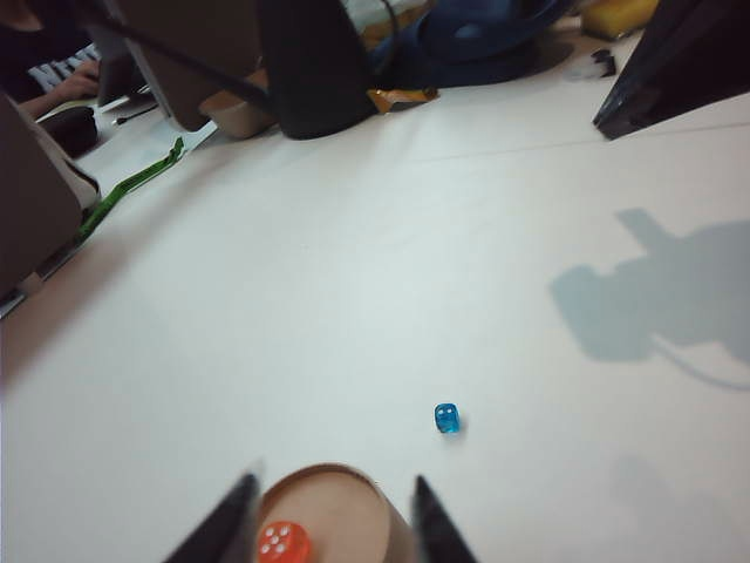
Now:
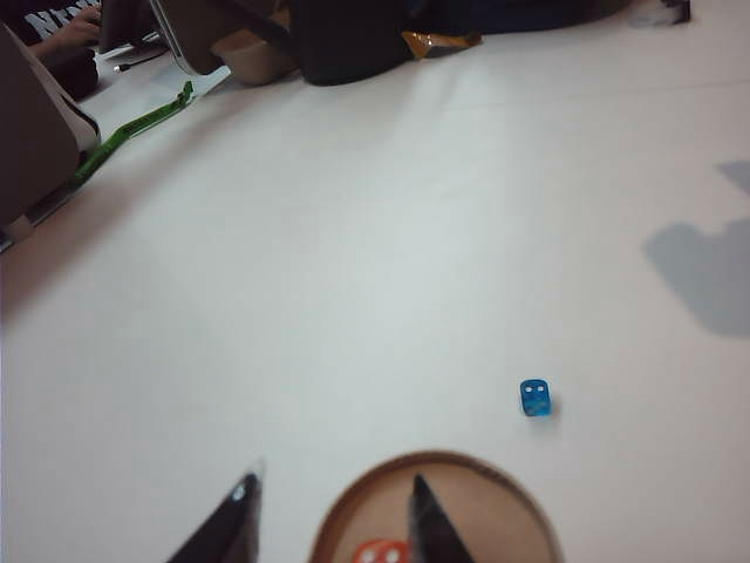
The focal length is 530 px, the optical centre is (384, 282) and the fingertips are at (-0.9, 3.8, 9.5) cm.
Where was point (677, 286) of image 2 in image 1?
[571, 321]
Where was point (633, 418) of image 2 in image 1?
[521, 432]
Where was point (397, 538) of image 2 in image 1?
[303, 532]
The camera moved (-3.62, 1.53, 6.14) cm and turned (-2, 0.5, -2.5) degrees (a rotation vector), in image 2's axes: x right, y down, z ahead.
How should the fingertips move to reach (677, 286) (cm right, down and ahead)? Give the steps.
Match in image 1: (571, 321)
Lens distortion: small
Without the rotation = (571, 321) rotated by (2, -0.5, 2.5) degrees = (564, 310)
Disparity in x = 564 − 677 = -113 px
Pixels from centre = 564 − 384 = 180 px
Depth = (focal length × move right − pixels from centre × move ahead) ÷ disparity = (530 × (-3.62) − 180 × 6.14) ÷ (-113) = (-1918.6 − 1105.2) ÷ (-113) = -3023.8 ÷ (-113) = 26.8 cm
Right of the camera = (x − centre x) × depth ÷ focal length = (677 − 384) × 26.8 ÷ 530 = 14.8 cm
Down from the camera = (y − centre y) × depth ÷ focal length = (286 − 282) × 26.8 ÷ 530 = 0.2 cm
Offset = (right, down, depth) − fingertips = (14.8, 0.2, 26.8) − (-0.9, 3.8, 9.5) = (15.7, -3.6, 17.3) cm
If I closed now, would that point be between the fingertips? no
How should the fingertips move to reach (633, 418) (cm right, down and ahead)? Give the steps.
Match in image 1: (521, 432)
Lens distortion: small
Without the rotation = (521, 432) rotated by (2, -0.5, 2.5) degrees = (509, 418)
Disparity in x = 509 − 633 = -124 px
Pixels from centre = 509 − 384 = 125 px
Depth = (focal length × move right − pixels from centre × move ahead) ÷ disparity = (530 × (-3.62) − 125 × 6.14) ÷ (-124) = (-1918.6 − 767.5) ÷ (-124) = -2686.1 ÷ (-124) = 21.7 cm
Right of the camera = (x − centre x) × depth ÷ focal length = (633 − 384) × 21.7 ÷ 530 = 10.2 cm
Down from the camera = (y − centre y) × depth ÷ focal length = (418 − 282) × 21.7 ÷ 530 = 5.6 cm
Offset = (right, down, depth) − fingertips = (10.2, 5.6, 21.7) − (-0.9, 3.8, 9.5) = (11.1, 1.8, 12.2) cm
If I closed now, would that point be between the fingertips? no
